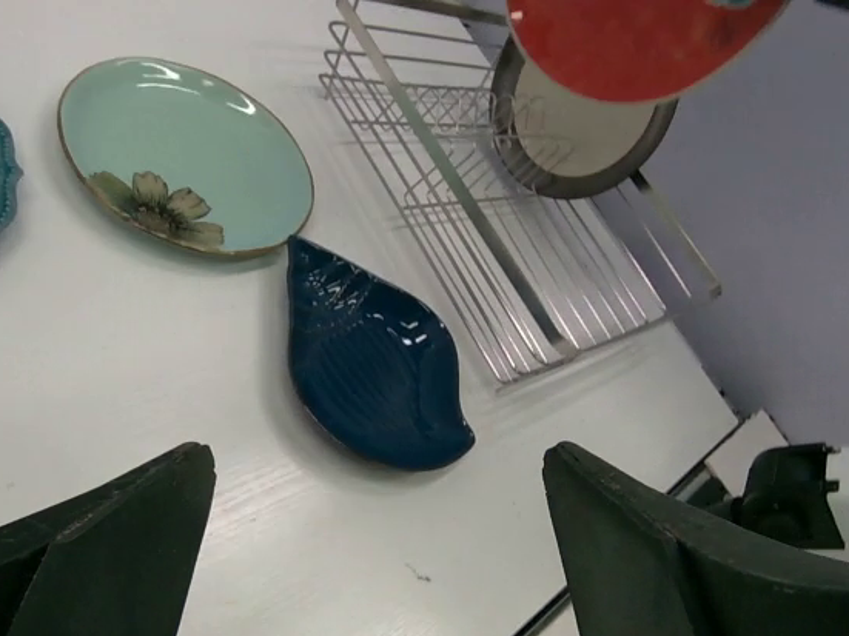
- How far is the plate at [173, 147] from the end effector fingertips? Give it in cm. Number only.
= 42.9
